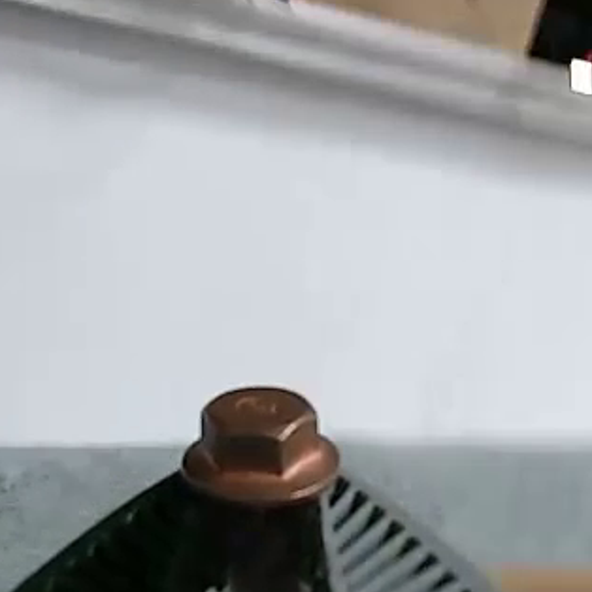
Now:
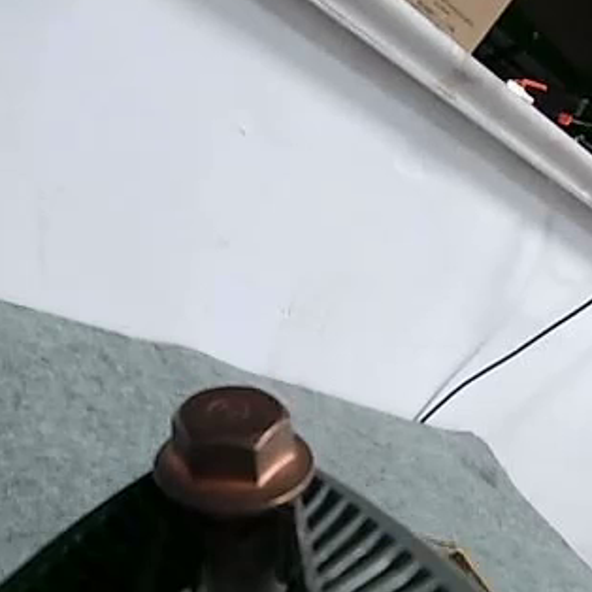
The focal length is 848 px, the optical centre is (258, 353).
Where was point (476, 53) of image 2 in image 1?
[532, 50]
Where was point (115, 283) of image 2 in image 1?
hidden
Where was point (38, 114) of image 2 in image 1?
[131, 268]
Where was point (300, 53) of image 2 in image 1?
[352, 125]
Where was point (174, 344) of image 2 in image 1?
hidden
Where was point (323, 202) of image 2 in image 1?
[424, 253]
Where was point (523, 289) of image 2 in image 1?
out of view
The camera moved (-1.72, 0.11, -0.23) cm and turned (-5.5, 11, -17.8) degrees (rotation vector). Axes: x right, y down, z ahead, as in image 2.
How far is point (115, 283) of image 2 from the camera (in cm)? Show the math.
Match in image 1: hidden, so can't triangulate
Depth ~ 52.9 cm
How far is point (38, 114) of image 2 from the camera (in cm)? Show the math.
Match in image 1: (131, 268)
Lens distortion: small
Corrected for the turn = (131, 268) rotated by (5.5, -11, 17.8) degrees = (4, 117)
Disparity in x = 4 - 38 = -34 px
Pixels from centre = 4 - 258 = -254 px
Depth = (focal length * move right - pixels from centre * move ahead) / disparity = (848 * (-1.72) - (-254) * (-0.23)) / (-34) = (-1458.56 - 58.42) / (-34) = -1516.98 / (-34) = 44.6 cm
